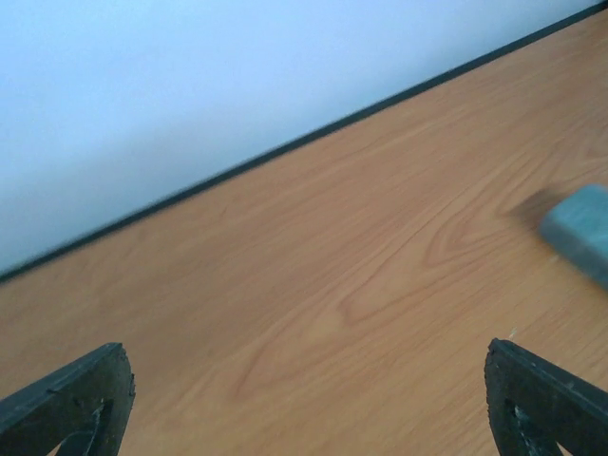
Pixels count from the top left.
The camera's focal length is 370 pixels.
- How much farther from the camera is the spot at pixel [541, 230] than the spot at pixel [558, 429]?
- About 28.0 centimetres
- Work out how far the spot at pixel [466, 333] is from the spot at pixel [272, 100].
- About 31.4 centimetres
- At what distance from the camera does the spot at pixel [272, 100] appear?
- About 42.6 centimetres
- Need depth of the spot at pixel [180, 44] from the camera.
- About 32.9 centimetres
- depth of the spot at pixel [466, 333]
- About 30.4 centimetres
